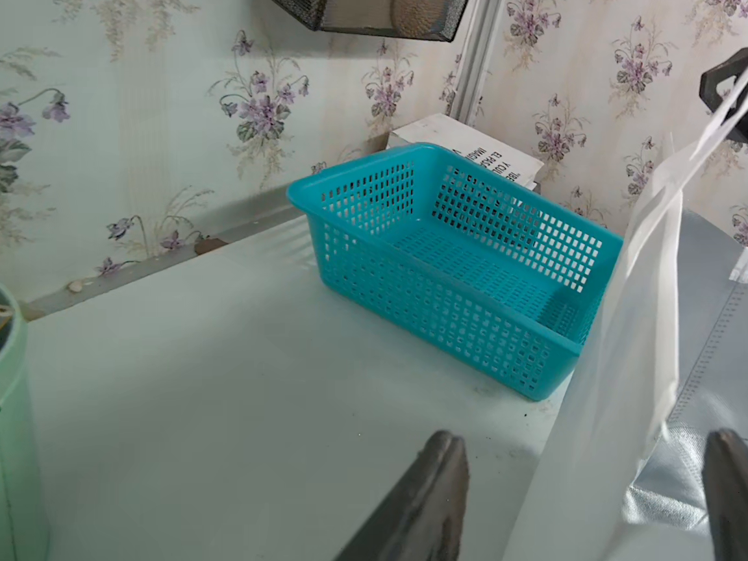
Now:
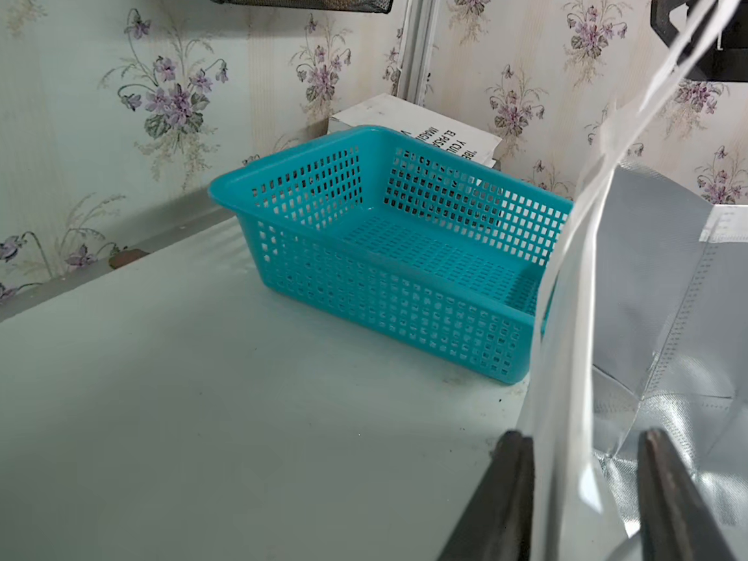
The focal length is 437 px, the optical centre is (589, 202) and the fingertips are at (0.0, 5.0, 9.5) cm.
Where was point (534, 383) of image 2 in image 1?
[571, 403]
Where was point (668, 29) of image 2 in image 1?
[714, 99]
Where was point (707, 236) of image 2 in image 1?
[737, 275]
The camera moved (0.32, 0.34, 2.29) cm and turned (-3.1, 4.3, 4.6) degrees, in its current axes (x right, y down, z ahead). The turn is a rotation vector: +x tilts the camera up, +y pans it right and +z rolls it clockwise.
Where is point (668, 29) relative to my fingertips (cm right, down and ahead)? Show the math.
Same point in image 1: (714, 99)
Lens distortion: small, but non-square pixels can throw off triangulation
Depth by eye ~ 25.1 cm
Right of the camera ~ 4.6 cm
Down from the camera ~ -9.3 cm
From the fingertips = (right, down, depth) - fingertips = (4.6, -9.3, 25.1) - (0.0, 5.0, 9.5) = (4.6, -14.3, 15.6) cm
Between the fingers? no
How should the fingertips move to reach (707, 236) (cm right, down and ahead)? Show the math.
Same point in image 1: (737, 275)
Lens distortion: small
Corrected for the turn = (737, 275) rotated by (3.1, -4.3, -4.6) degrees = (705, 239)
Disparity in y = 239 - 236 = 3 px, too small to triangulate
Depth by eye ~ 27.6 cm
Right of the camera ~ 7.5 cm
Down from the camera ~ 2.0 cm
From the fingertips = (right, down, depth) - fingertips = (7.5, 2.0, 27.6) - (0.0, 5.0, 9.5) = (7.5, -3.0, 18.1) cm
Between the fingers? no
